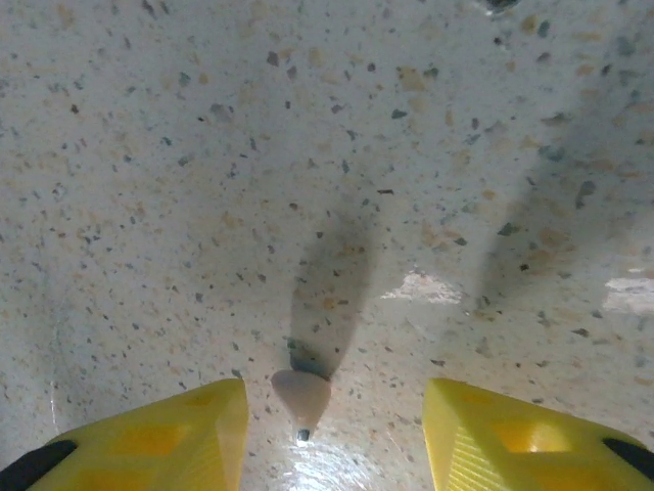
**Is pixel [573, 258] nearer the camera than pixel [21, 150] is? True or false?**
True.

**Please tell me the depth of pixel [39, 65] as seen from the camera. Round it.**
The depth is 10 centimetres.

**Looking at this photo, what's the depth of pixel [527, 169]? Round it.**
Its depth is about 7 centimetres.

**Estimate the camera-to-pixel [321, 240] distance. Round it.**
Roughly 9 centimetres from the viewpoint.

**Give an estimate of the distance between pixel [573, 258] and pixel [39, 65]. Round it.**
Straight line: 13 centimetres.

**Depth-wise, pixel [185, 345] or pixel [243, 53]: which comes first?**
Pixel [243, 53] is the nearer one.

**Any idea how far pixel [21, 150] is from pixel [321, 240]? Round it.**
Estimated: 9 centimetres.

